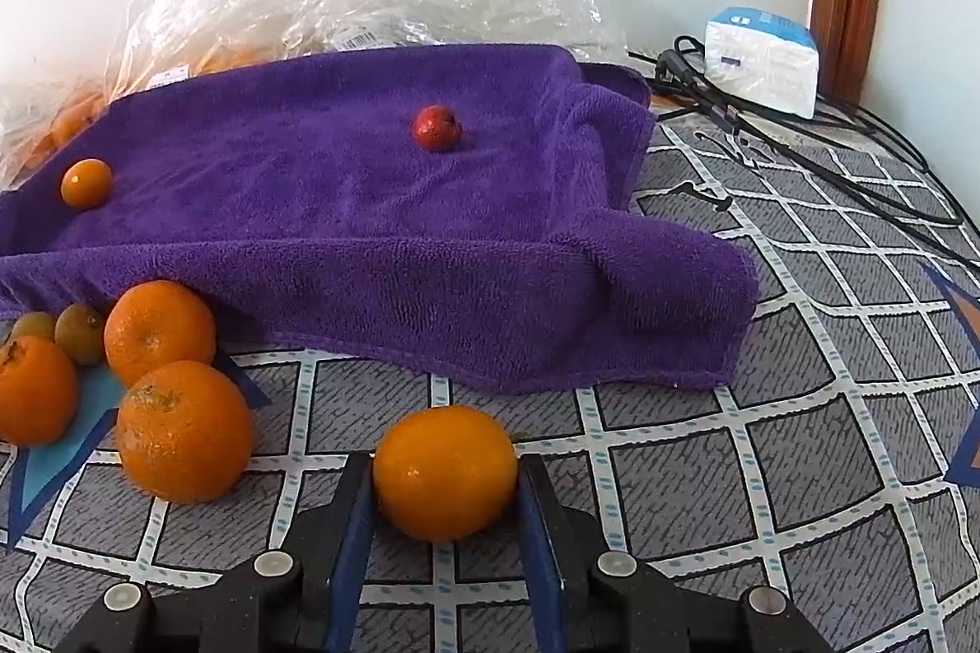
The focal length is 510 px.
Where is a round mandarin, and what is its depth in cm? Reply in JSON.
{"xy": [445, 479], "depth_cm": 10.0}
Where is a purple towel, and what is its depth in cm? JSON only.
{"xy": [353, 224], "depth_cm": 20.0}
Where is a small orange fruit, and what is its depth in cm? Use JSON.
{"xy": [87, 183], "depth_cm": 23.7}
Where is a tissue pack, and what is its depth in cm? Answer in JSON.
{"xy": [761, 59], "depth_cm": 26.7}
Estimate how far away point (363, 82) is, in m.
0.287
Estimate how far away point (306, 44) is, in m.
0.313
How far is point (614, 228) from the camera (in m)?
0.132
